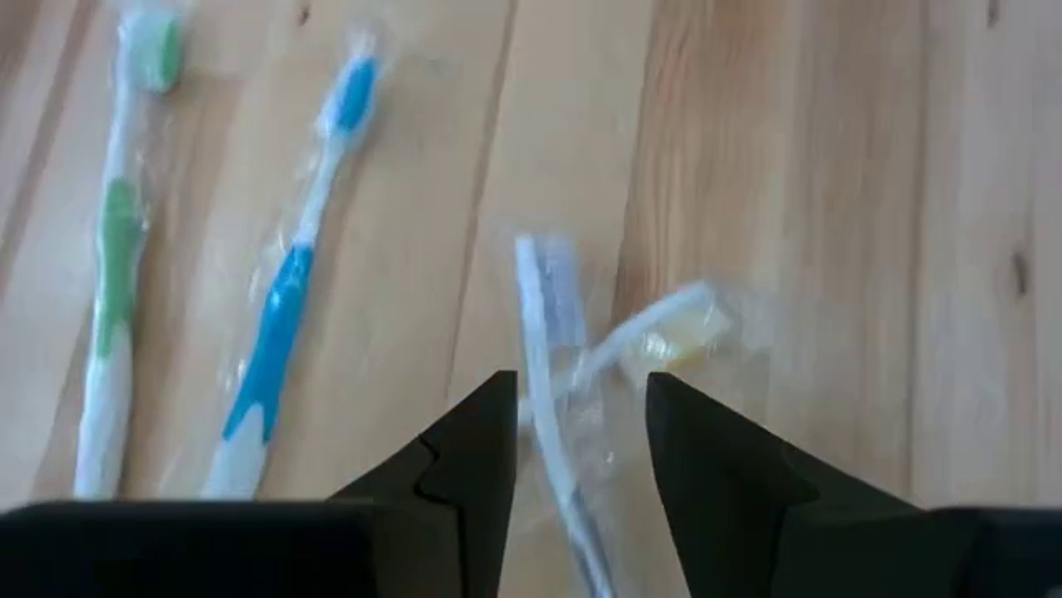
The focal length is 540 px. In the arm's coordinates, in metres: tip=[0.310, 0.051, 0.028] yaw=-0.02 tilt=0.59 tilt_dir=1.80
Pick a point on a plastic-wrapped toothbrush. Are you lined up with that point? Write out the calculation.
Plastic-wrapped toothbrush: at (551, 304)
Spot straight below the gripper: (593, 394)
Error right in the picture ≈ -0.010 m
Error up in the picture ≈ 0.025 m
Picture right, in the arm's axes = (cos(yaw), sin(yaw)) = (cos(-0.02), sin(-0.02)) = (1.000, -0.020)
Picture up, in the arm's axes = (-sin(yaw), cos(yaw)) = (0.020, 1.000)
Move = error right × picture right + error up × picture up = -0.010 × (1.000, -0.020) + 0.025 × (0.020, 1.000) = (-0.009, 0.025) m
Goal = tip + move = (0.310, 0.051) + (-0.009, 0.025) = (0.301, 0.076) m
Length of the move = √((-0.009)² + 0.025²) = 0.027 m
Lined up (within 0.02 m)? 0.027 ≥ 0.02, so no
